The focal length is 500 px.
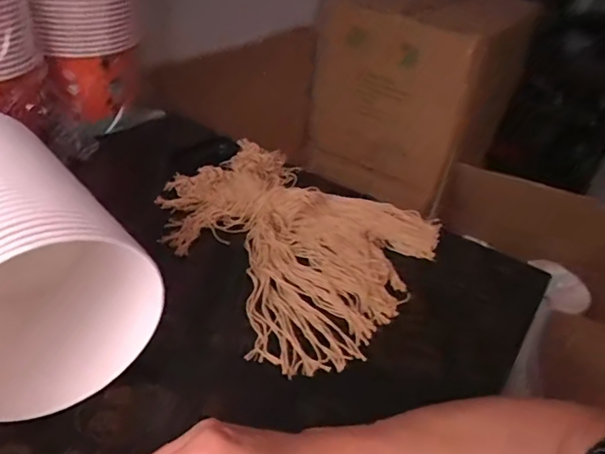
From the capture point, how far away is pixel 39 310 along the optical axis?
46.5 cm

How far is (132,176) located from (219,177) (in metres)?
0.179

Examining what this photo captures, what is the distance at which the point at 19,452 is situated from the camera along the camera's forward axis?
37.4 cm

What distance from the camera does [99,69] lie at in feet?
2.452

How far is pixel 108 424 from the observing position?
1.334ft

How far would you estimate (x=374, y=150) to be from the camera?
5.092 ft

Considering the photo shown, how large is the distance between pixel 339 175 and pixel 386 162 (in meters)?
0.238

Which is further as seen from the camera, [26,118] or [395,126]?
[395,126]

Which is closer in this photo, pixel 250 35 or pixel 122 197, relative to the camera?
pixel 122 197

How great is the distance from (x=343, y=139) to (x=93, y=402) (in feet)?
4.250

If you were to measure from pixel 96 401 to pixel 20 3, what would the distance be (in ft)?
1.644

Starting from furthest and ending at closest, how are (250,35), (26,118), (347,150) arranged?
(347,150) → (250,35) → (26,118)

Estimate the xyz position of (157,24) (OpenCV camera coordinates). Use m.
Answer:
(-0.335, -0.467, 1.146)

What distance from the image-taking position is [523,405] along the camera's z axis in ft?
1.274

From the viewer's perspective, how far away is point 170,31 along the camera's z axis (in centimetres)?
114.9

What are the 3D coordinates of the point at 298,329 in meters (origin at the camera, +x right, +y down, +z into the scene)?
(-0.004, 0.104, 0.502)

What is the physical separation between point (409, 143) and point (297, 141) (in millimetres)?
408

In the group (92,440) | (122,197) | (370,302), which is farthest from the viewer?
(122,197)

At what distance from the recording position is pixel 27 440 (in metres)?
0.382

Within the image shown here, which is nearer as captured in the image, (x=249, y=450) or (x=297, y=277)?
(x=249, y=450)

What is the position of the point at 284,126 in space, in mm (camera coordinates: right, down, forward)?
(-60, -336, 1671)

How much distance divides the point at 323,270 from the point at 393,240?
4.39 inches

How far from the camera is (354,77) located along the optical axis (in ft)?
4.269
